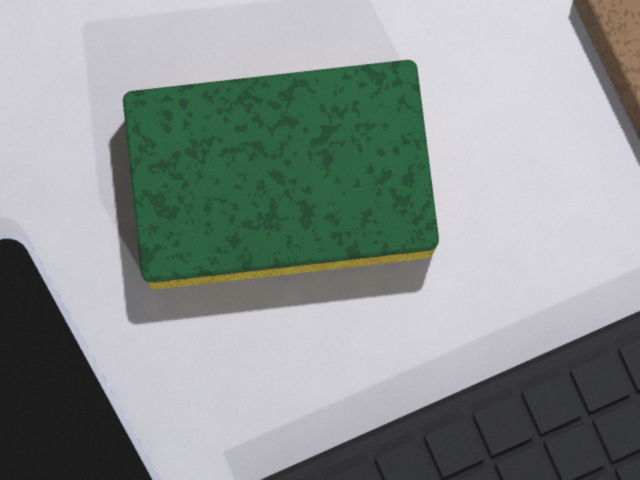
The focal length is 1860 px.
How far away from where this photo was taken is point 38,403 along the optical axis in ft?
2.183

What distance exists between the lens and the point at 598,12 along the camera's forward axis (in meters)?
0.671

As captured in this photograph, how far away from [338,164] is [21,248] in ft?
0.393

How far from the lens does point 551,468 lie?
0.657 metres

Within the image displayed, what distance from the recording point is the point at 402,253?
25.81 inches

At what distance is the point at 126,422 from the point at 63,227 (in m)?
0.076

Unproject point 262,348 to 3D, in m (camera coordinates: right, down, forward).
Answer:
(-0.021, 0.040, 0.677)

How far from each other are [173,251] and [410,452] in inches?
4.31

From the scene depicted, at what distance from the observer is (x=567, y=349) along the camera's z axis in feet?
2.175

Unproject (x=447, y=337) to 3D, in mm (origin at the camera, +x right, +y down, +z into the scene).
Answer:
(47, 36, 677)

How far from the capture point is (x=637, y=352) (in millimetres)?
660

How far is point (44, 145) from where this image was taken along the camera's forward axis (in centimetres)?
68.6

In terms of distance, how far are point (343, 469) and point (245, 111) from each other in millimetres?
132

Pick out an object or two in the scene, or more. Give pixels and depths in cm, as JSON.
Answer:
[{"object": "sponge", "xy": [280, 174], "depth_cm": 65.5}]

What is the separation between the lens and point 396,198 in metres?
0.654
